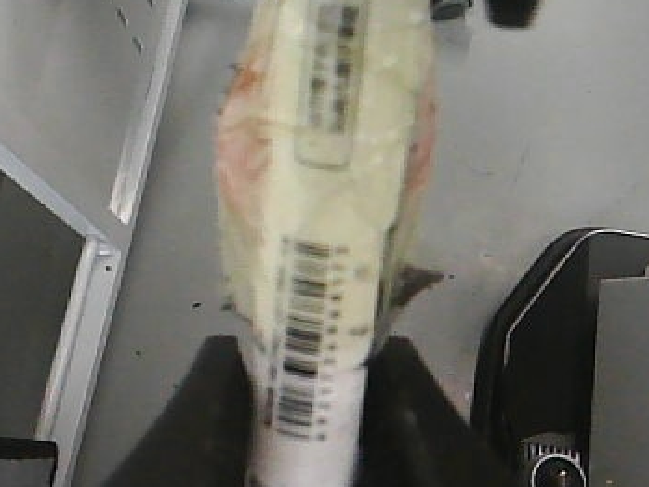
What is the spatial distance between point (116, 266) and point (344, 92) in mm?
598

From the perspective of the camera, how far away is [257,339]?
0.11 metres

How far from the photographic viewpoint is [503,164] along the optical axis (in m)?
1.09

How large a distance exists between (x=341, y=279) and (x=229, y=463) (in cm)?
2.3

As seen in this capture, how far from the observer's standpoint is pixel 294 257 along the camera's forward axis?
10.0 centimetres

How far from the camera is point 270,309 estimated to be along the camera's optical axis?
0.10 metres

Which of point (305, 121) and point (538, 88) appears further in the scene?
point (538, 88)

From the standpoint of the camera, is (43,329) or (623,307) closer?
(623,307)

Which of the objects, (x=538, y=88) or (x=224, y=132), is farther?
(x=538, y=88)

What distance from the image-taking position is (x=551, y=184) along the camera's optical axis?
1.08m

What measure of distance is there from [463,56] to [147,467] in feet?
3.57

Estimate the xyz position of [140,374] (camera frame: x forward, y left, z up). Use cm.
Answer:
(104.4, 20.6, -14.5)

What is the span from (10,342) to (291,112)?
1.03 m

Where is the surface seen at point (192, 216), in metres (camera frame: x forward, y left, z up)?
(1.087, 0.157, 0.032)

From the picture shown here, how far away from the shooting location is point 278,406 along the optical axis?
10.7cm

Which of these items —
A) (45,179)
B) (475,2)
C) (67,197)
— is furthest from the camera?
(475,2)

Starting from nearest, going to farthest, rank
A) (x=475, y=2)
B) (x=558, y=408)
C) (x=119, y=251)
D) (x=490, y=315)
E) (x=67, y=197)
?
(x=67, y=197) < (x=119, y=251) < (x=558, y=408) < (x=490, y=315) < (x=475, y=2)

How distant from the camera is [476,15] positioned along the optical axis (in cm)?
113.9

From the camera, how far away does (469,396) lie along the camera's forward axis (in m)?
1.03

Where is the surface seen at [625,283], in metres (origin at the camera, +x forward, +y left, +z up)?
(0.807, -0.260, -0.033)

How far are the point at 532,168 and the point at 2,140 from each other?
0.76m

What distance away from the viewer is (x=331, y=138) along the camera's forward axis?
3.71 inches

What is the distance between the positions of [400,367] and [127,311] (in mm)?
986
